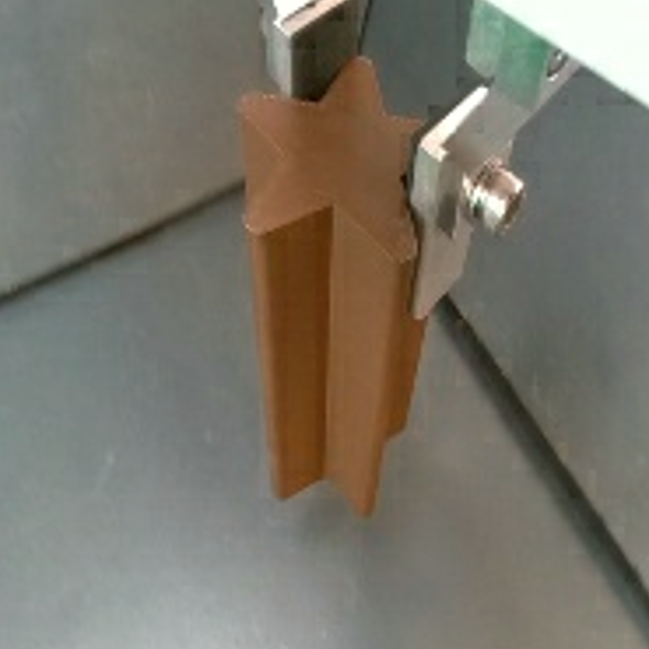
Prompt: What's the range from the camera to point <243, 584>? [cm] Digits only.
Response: 22.5

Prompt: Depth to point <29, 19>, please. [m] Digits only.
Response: 0.269

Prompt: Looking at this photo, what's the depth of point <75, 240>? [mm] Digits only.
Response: 289

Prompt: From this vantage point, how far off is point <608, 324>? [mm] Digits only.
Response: 233

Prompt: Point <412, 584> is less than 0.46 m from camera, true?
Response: yes

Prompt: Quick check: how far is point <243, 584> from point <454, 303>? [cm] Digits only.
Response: 15.0

